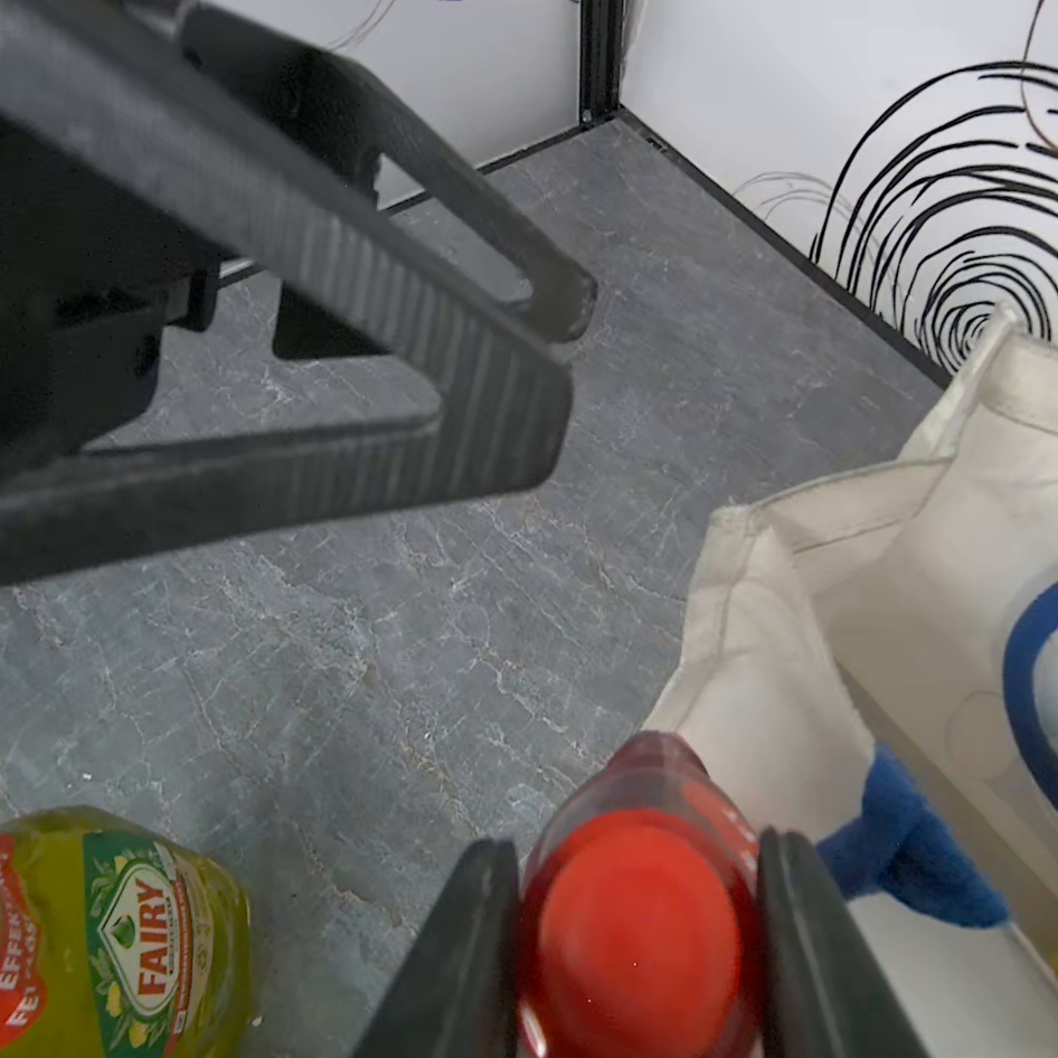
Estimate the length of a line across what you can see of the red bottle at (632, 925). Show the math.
Actual span ≈ 2.5 cm
Edge pixels: (521, 927), (759, 924)
Span in pixels = √((759 - 521)² + (927 - 924)²) = 238 px
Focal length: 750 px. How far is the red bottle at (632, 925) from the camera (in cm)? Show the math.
Depth = focal length · actual span / span in pixels = 750 · 2.5 / 238 = 7.9 cm
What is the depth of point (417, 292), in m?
0.082
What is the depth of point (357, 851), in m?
0.362
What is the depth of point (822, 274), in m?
0.639
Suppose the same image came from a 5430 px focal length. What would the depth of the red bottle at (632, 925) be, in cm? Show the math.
Depth = focal length · actual span / span in pixels = 5430 · 2.5 / 238 = 57.0 cm
